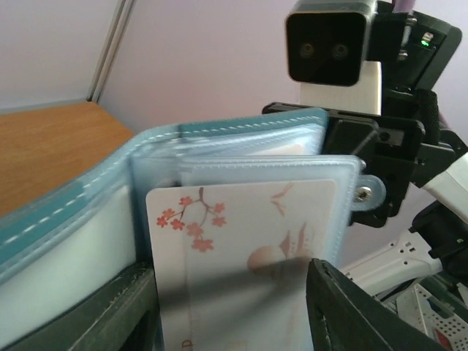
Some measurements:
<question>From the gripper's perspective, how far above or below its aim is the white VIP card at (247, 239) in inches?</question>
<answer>Up by 0.7 inches</answer>
